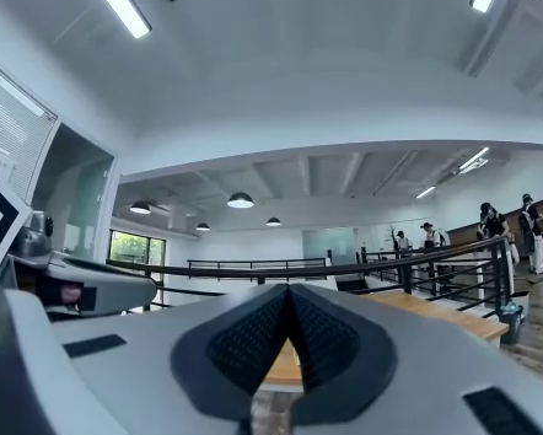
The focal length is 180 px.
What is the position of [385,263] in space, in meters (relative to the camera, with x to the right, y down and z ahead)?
(0.952, 0.415, 1.399)

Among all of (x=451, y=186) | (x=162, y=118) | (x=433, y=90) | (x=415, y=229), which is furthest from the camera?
(x=415, y=229)

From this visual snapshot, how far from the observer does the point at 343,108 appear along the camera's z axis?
1693mm

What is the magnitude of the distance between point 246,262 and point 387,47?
7.125 m

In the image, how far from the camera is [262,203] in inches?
284.16

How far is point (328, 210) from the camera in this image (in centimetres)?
675.6

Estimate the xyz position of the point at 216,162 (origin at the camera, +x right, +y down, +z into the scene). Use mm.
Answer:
(-611, -592, 1954)

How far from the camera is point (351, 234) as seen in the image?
666.0cm

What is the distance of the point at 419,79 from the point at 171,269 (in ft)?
12.329

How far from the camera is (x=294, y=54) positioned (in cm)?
194.9

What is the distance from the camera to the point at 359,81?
173.3 cm

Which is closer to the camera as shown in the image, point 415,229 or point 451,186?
point 451,186

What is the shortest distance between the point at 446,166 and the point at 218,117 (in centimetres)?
643.2

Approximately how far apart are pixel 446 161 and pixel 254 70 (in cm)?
573.3

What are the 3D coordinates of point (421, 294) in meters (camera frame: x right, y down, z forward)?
(3.091, 1.723, 3.084)

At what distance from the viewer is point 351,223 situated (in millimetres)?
6483

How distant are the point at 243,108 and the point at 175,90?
4.494 feet

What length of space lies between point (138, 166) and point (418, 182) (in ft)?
25.112

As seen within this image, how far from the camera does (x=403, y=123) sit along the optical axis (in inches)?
59.30

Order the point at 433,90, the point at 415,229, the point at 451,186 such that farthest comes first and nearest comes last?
the point at 415,229, the point at 451,186, the point at 433,90

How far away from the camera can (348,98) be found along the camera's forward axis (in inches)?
67.22

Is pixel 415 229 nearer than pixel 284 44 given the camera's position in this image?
No

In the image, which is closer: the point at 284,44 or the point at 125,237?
the point at 284,44
